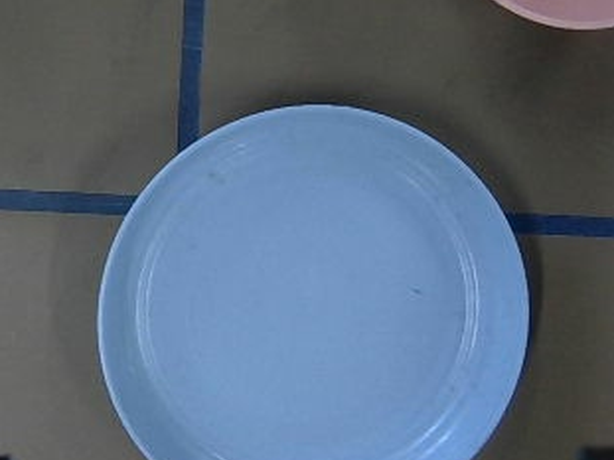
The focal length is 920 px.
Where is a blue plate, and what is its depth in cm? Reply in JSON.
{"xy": [316, 295], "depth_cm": 44.8}
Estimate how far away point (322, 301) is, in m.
0.448
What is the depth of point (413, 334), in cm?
45.0
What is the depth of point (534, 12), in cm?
39.0
